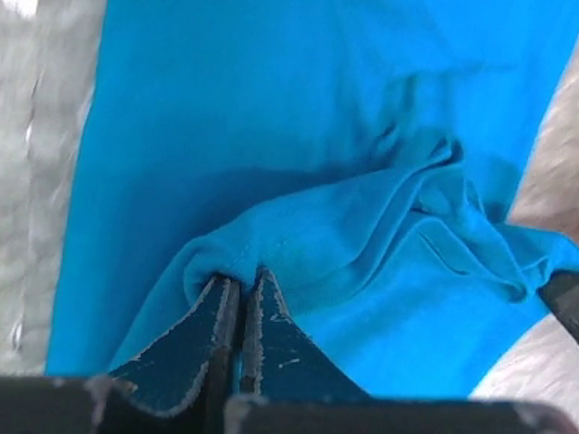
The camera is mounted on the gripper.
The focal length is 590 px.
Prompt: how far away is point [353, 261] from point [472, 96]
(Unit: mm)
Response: 87 mm

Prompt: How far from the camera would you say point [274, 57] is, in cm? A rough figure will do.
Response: 19 cm

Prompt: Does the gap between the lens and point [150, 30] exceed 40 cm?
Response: no

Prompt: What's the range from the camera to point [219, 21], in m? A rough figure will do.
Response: 0.18 m

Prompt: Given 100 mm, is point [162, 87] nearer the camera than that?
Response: no

